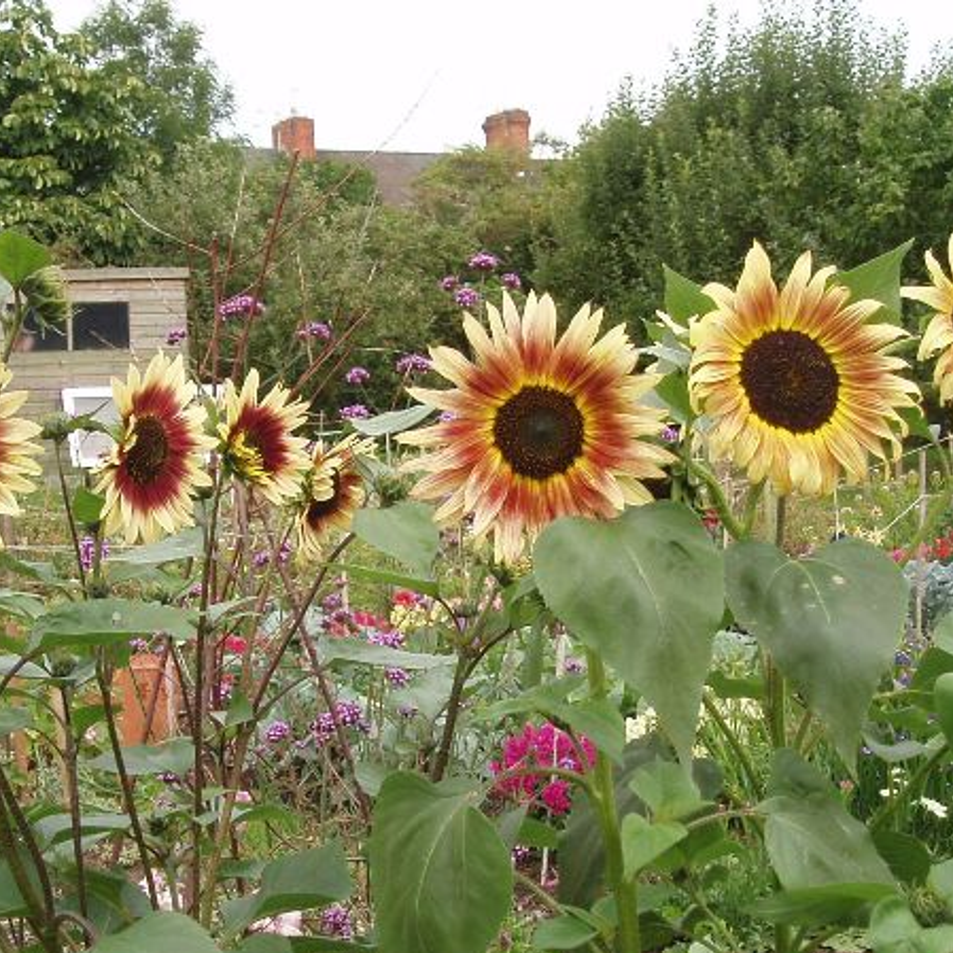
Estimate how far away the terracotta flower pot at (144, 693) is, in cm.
359.0
